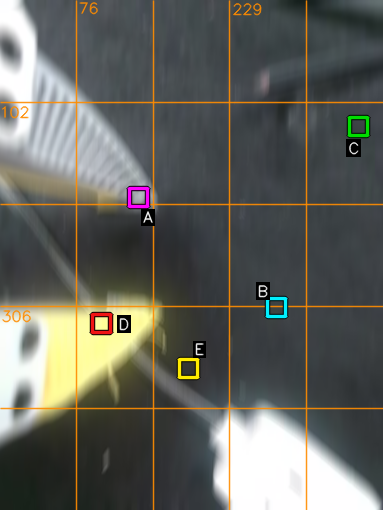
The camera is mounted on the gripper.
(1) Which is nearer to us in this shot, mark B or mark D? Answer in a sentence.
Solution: It looks like mark D is nearer.
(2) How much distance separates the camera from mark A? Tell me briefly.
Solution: Maybe 4.4 in.
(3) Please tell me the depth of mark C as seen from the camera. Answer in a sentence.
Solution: Its depth is about 5.1 in.
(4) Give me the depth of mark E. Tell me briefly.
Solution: Somewhere near 5.2 in.
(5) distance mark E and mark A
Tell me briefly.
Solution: approx 2.5 in
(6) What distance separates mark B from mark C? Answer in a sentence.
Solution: I get 2.8 in.
